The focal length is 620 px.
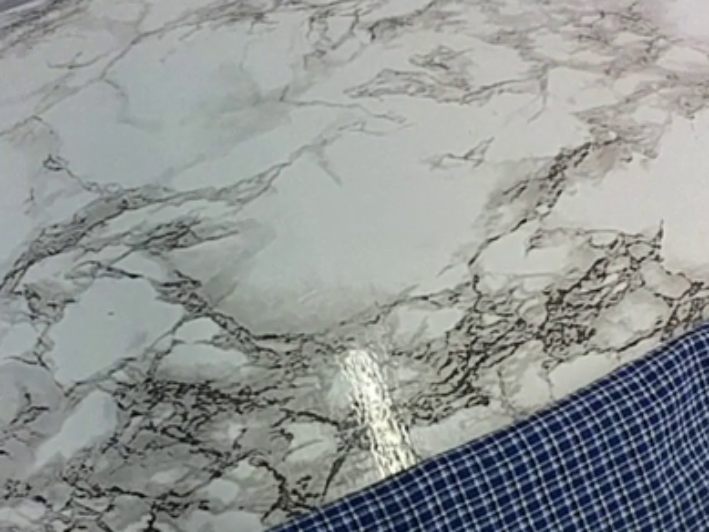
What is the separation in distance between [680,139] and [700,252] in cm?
6.9

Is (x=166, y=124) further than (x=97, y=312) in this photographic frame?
Yes

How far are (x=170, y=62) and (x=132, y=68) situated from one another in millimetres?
21

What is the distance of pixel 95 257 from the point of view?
0.25 m

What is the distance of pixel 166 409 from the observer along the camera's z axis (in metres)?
0.22

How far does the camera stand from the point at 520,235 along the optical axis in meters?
0.26

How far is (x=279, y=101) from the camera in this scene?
29.0cm

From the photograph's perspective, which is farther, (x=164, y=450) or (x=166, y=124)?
(x=166, y=124)

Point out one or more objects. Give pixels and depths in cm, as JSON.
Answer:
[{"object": "cloth", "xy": [649, 461], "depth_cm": 19.5}]

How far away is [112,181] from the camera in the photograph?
265mm

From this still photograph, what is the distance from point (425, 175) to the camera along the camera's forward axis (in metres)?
0.27

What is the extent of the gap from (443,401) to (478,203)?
0.298 ft

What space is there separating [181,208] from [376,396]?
4.59 inches

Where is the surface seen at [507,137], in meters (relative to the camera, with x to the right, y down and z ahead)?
(0.073, -0.061, 0.283)

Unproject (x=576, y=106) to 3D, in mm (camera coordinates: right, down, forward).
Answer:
(114, -82, 295)

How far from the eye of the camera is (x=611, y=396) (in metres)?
0.20

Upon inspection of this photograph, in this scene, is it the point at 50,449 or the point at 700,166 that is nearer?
the point at 50,449

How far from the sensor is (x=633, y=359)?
9.13 inches
